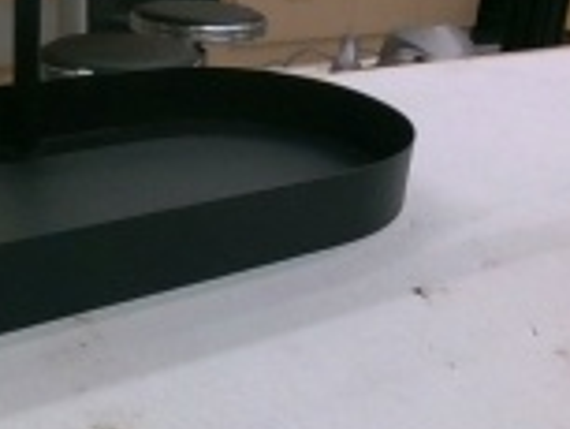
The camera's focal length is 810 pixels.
<question>Now find how far the tray at column 35, row 203 is from the spot at column 16, row 27. Answer in a sentence.</question>
<answer>The spot at column 16, row 27 and the tray at column 35, row 203 sit about 0.081 m from each other.</answer>
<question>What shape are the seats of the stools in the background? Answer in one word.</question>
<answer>Round</answer>
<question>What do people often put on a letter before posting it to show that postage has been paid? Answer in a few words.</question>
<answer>A postage stamp</answer>
<question>distance between the spot at column 68, row 326 and the spot at column 493, row 292? Answer in a sentence.</question>
<answer>The real-world distance between the spot at column 68, row 326 and the spot at column 493, row 292 is approximately 0.145 m.</answer>
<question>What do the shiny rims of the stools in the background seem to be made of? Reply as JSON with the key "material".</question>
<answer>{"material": "metal"}</answer>
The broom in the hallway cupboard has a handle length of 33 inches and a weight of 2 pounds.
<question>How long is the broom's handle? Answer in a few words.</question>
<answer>33 inches</answer>
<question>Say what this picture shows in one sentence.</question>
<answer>A dark, shallow tray with a curved end sits on a white, slightly marked surface, with stools in the background.</answer>
<question>For this image, determine the depth of the tray at column 35, row 203. Answer in a sentence.</question>
<answer>The camera's distance to the tray at column 35, row 203 comes out to 0.323 m.</answer>
